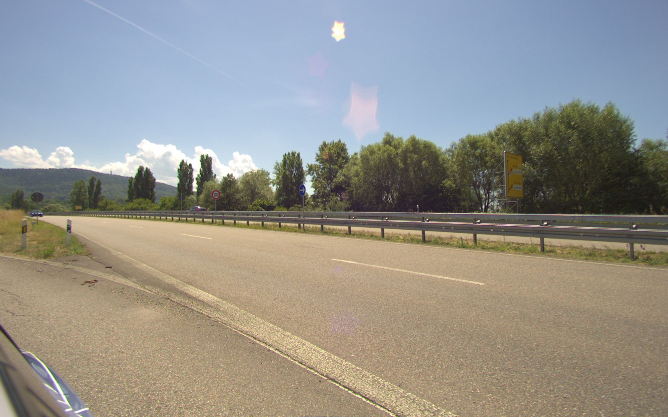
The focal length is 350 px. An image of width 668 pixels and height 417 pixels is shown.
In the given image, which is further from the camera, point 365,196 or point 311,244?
point 365,196

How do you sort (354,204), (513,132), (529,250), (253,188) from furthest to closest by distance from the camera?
(253,188) > (354,204) > (513,132) > (529,250)

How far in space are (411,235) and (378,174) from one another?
25.8 metres

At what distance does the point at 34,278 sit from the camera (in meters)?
7.32

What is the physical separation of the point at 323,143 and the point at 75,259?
4853cm

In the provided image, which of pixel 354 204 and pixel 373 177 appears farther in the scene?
pixel 354 204

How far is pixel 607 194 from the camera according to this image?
81.0ft

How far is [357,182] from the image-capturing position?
4038cm

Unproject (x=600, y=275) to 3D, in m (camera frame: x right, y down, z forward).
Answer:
(4.94, 1.20, 6.31)

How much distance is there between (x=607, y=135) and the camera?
24147mm

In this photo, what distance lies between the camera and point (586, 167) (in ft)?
82.5

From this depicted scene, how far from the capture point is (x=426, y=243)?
39.4 feet

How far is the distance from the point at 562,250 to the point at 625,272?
3471 mm

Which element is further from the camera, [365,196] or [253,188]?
[253,188]

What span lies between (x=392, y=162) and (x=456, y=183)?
6855mm

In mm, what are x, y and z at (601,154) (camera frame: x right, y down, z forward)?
(20067, -3817, 25583)

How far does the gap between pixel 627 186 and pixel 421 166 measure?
16725mm

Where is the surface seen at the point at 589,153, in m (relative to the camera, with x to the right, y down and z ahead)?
(18.16, -3.66, 24.21)

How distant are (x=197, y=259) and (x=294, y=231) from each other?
9.03 meters

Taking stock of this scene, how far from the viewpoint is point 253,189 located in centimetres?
7330

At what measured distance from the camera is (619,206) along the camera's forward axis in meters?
24.2

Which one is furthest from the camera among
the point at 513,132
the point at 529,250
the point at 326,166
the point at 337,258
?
the point at 326,166

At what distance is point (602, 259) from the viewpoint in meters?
8.12
